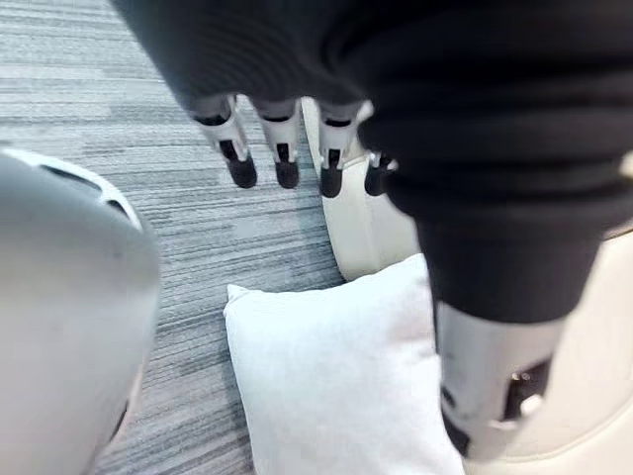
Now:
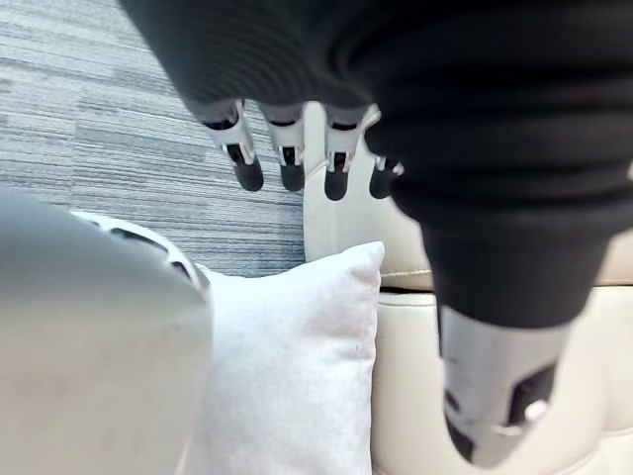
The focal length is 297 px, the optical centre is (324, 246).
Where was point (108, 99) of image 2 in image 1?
[111, 139]
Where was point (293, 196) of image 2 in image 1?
[308, 199]
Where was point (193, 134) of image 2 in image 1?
[202, 158]
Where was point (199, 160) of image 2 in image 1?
[214, 184]
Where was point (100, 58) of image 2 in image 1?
[92, 98]
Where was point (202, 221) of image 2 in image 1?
[231, 243]
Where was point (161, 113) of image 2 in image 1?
[167, 142]
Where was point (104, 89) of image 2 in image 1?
[105, 130]
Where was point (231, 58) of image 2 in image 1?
on the gripper
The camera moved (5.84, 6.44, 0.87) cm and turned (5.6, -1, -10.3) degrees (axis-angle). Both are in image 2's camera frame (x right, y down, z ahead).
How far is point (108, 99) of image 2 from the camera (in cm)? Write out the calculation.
In image 1: (111, 139)
Lens distortion: small
Corrected for the turn = (111, 139) rotated by (-5.6, 1, 10.3) degrees = (145, 138)
Shift in y = 138 - 99 = 39 px
Pixels from centre = 138 - 246 = -108 px
Depth = (focal length * move down - pixels from centre * move ahead) / shift = (297 * 6.44 - (-108) * 0.87) / 39 = (1912.68 - (-93.96)) / 39 = 2006.64 / 39 = 51.5 cm
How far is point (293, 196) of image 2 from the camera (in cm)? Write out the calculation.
In image 1: (308, 199)
Lens distortion: small
Corrected for the turn = (308, 199) rotated by (-5.6, 1, 10.3) degrees = (319, 227)
Shift in y = 227 - 196 = 31 px
Pixels from centre = 227 - 246 = -19 px
Depth = (focal length * move down - pixels from centre * move ahead) / shift = (297 * 6.44 - (-19) * 0.87) / 31 = (1912.68 - (-16.53)) / 31 = 1929.21 / 31 = 62.2 cm
